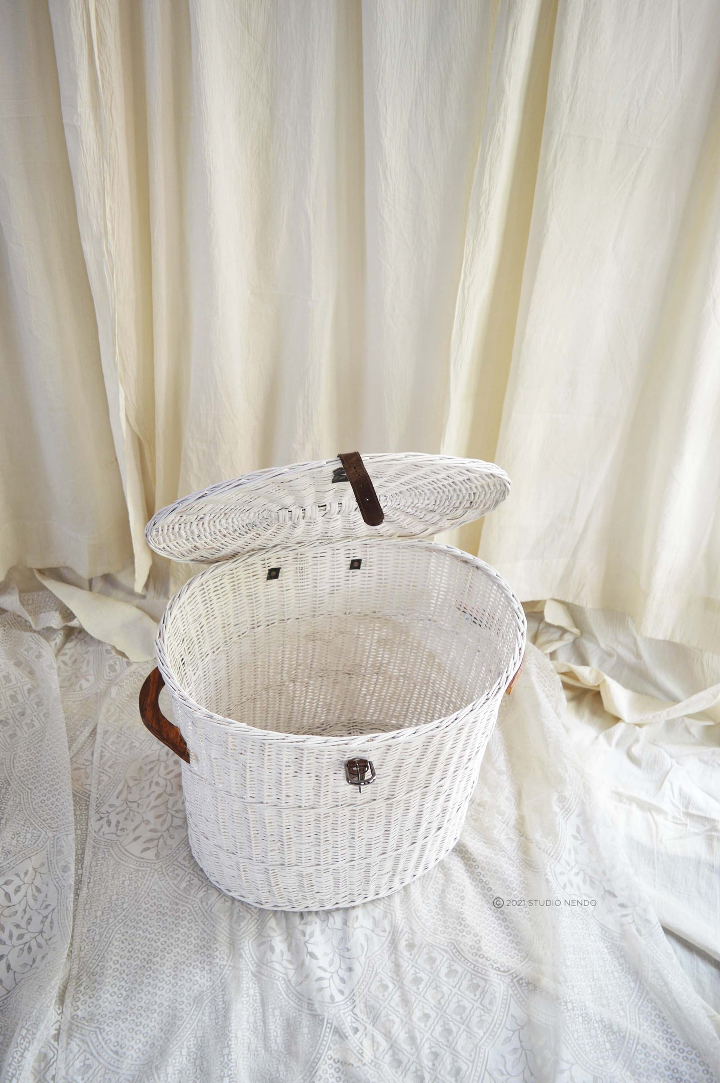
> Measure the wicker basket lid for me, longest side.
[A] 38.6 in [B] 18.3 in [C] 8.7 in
B
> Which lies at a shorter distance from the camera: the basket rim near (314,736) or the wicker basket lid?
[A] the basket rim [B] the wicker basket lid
A
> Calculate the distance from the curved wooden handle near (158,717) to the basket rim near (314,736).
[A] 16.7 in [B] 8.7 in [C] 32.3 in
B
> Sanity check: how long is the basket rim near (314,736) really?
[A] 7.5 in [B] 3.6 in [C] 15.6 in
C
